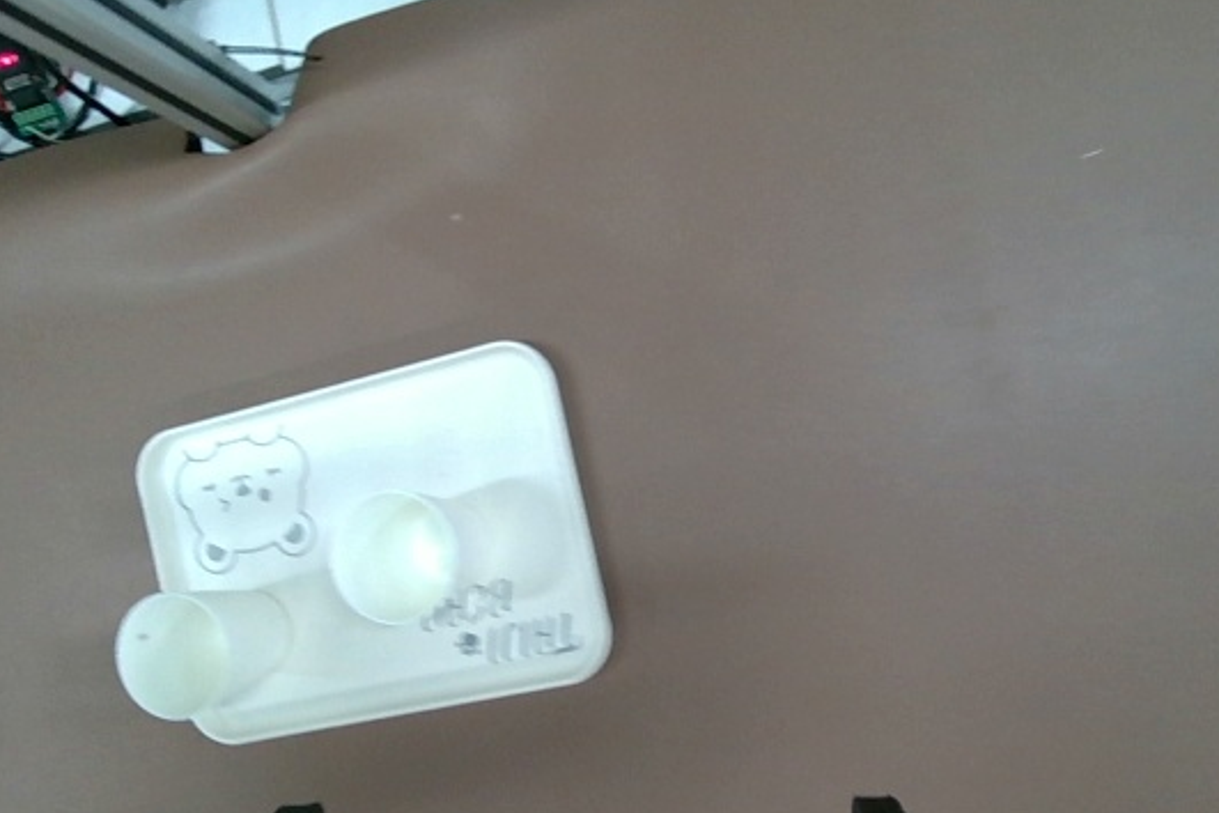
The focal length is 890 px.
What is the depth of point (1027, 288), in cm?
50.9
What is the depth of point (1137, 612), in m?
0.504
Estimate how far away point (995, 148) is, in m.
0.509
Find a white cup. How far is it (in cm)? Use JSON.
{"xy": [191, 648], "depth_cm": 50.5}
